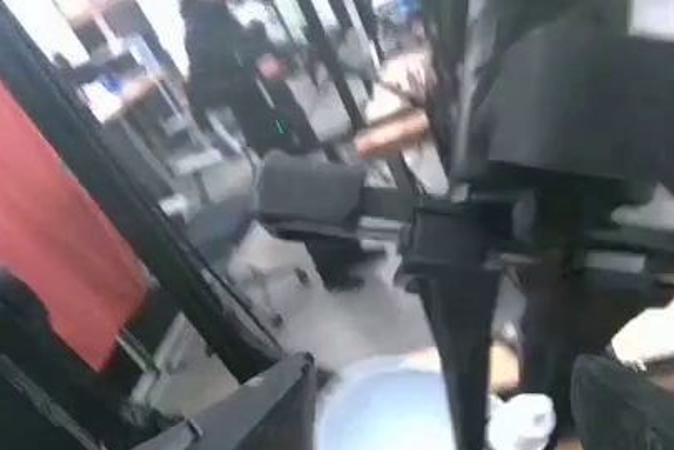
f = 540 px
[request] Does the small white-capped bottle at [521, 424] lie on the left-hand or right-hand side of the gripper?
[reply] right
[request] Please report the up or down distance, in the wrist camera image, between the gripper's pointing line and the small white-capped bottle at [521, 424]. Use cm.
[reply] 3.9 down
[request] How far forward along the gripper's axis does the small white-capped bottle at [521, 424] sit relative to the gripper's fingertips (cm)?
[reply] 4.7
